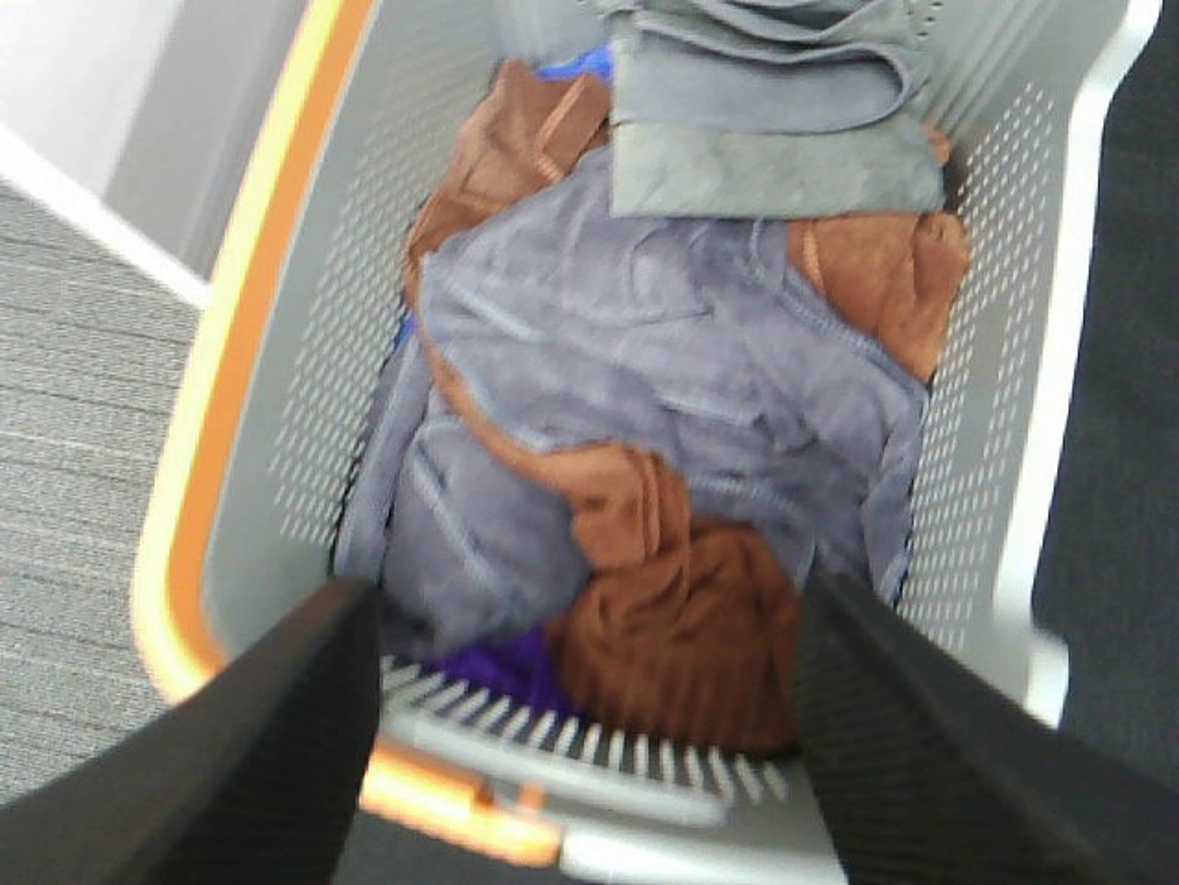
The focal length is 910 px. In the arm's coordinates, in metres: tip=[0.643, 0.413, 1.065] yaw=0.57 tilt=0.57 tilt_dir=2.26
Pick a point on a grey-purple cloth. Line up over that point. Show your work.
Grey-purple cloth: at (645, 369)
Going straight down, the gripper lands at: (619, 607)
Gap right in the image ≈ 0.011 m
Gap up in the image ≈ 0.107 m
Image right, in the arm's axes = (cos(yaw), sin(yaw)) = (cos(0.57), sin(0.57)) = (0.842, 0.540)
Image up, in the arm's axes = (-sin(yaw), cos(yaw)) = (-0.540, 0.842)
Move = gap right * image right + gap up * image up = 0.011 * (0.842, 0.540) + 0.107 * (-0.540, 0.842) = (-0.049, 0.096) m
New position = tip + move = (0.643, 0.413) + (-0.049, 0.096) = (0.594, 0.509) m
Distance to move = sqrt((-0.049)^2 + 0.096^2) = 0.108 m
Lined up before the move (within 0.02 m)? 0.108 >= 0.02, so no
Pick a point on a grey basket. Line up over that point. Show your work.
Grey basket: at (1050, 369)
Going straight down, the gripper lands at: (619, 607)
Gap right in the image ≈ 0.139 m
Gap up in the image ≈ 0.078 m
Image right, in the arm's axes = (cos(yaw), sin(yaw)) = (cos(0.57), sin(0.57)) = (0.842, 0.540)
Image up, in the arm's axes = (-sin(yaw), cos(yaw)) = (-0.540, 0.842)
Move = gap right * image right + gap up * image up = 0.139 * (0.842, 0.540) + 0.078 * (-0.540, 0.842) = (0.075, 0.141) m
New position = tip + move = (0.643, 0.413) + (0.075, 0.141) = (0.718, 0.554) m
Distance to move = sqrt(0.075^2 + 0.141^2) = 0.160 m
Lined up before the move (within 0.02 m)? 0.160 >= 0.02, so no
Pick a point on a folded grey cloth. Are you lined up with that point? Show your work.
Folded grey cloth: at (774, 111)
Going straight down, the gripper lands at: (619, 607)
Gap right in the image ≈ 0.072 m
Gap up in the image ≈ 0.233 m
Image right, in the arm's axes = (cos(yaw), sin(yaw)) = (cos(0.57), sin(0.57)) = (0.842, 0.540)
Image up, in the arm's axes = (-sin(yaw), cos(yaw)) = (-0.540, 0.842)
Move = gap right * image right + gap up * image up = 0.072 * (0.842, 0.540) + 0.233 * (-0.540, 0.842) = (-0.065, 0.235) m
New position = tip + move = (0.643, 0.413) + (-0.065, 0.235) = (0.578, 0.648) m
Distance to move = sqrt((-0.065)^2 + 0.235^2) = 0.244 m
Lined up (within 0.02 m)? 0.244 >= 0.02, so no
